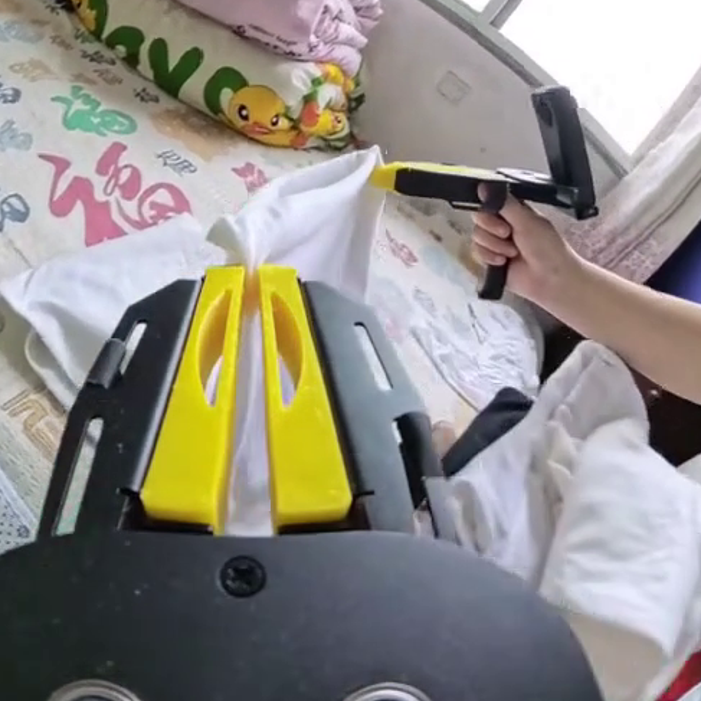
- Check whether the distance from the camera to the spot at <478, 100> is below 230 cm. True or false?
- true
